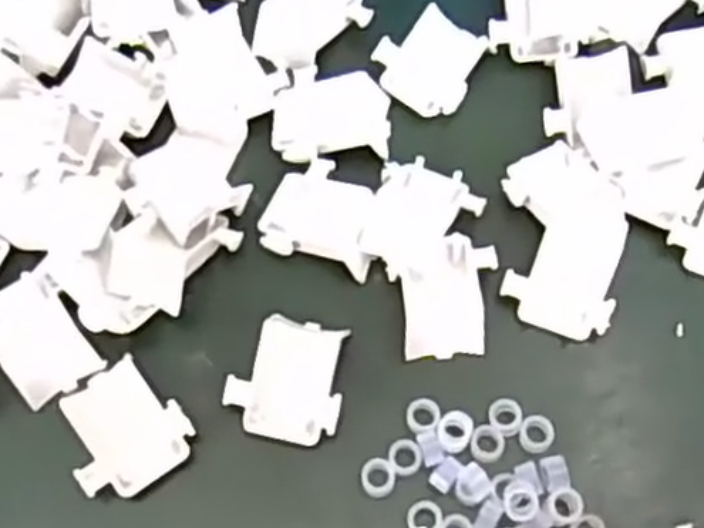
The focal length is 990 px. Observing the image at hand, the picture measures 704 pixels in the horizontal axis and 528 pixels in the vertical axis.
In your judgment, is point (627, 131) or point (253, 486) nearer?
point (253, 486)

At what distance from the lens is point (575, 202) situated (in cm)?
27.5

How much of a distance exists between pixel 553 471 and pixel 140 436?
0.104 m

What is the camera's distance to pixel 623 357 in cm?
26.5

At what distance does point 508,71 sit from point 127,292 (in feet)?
0.421

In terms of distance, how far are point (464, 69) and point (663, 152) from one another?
0.063 meters

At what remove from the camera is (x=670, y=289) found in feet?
0.892

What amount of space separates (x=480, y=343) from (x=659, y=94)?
0.091 meters

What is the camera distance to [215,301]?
27.7 cm

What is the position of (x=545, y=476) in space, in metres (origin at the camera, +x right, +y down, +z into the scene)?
(0.048, 0.053, 0.247)

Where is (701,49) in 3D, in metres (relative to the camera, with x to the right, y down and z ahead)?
(0.105, -0.064, 0.294)

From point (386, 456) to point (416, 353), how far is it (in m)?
0.029

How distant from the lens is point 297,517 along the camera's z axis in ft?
0.820

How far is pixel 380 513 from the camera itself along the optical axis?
0.251 metres

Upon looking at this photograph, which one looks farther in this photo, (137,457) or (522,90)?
(522,90)

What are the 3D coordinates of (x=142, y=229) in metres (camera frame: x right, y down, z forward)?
(-0.057, -0.009, 0.274)

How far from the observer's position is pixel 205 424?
257 mm

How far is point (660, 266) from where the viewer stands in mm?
273

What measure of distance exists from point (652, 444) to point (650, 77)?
0.363 ft

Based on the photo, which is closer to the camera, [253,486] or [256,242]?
[253,486]

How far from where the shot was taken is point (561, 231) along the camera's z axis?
27.3 centimetres
